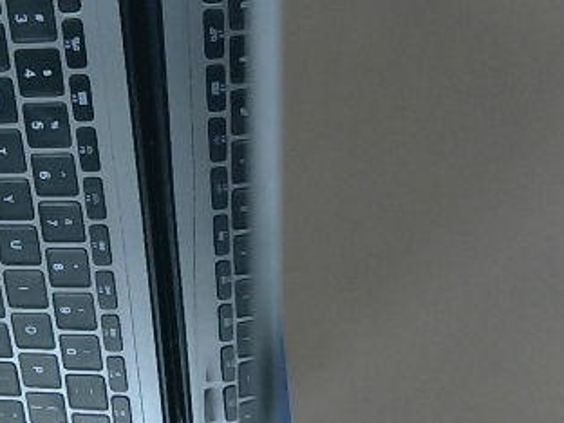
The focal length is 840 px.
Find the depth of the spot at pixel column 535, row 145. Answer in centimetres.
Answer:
About 33.9 centimetres from the camera.
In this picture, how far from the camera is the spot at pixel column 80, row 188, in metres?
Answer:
Somewhere near 0.290 metres.
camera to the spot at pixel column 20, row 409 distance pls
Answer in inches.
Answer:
Somewhere near 13.4 inches.
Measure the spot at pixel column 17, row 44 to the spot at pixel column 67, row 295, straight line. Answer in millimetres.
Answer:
roughly 97 millimetres
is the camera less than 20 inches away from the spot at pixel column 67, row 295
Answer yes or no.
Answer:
yes
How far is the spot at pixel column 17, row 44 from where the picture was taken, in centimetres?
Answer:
I'd estimate 26.8 centimetres.
